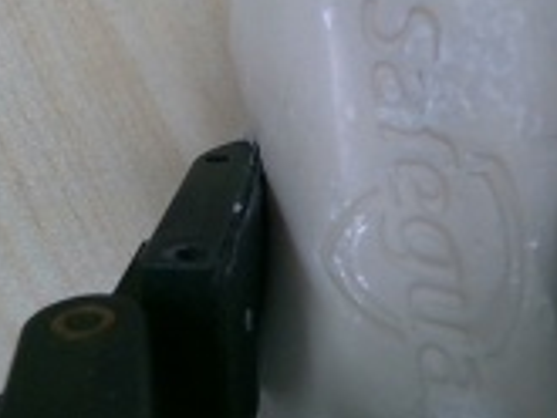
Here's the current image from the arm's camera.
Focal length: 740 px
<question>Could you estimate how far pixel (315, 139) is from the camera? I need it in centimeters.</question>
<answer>The camera sees pixel (315, 139) at a depth of 7.1 centimeters.</answer>
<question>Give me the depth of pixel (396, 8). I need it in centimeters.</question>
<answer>In this image, the depth of pixel (396, 8) is roughly 6.9 centimeters.</answer>
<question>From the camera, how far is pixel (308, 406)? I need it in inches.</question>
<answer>In this image, the depth of pixel (308, 406) is roughly 2.8 inches.</answer>
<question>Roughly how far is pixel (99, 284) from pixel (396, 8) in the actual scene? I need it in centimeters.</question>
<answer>Going straight from pixel (99, 284) to pixel (396, 8) covers 6.6 centimeters.</answer>
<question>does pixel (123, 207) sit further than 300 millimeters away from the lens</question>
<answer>No.</answer>
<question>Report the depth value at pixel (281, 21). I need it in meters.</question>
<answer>The depth of pixel (281, 21) is 0.074 meters.</answer>
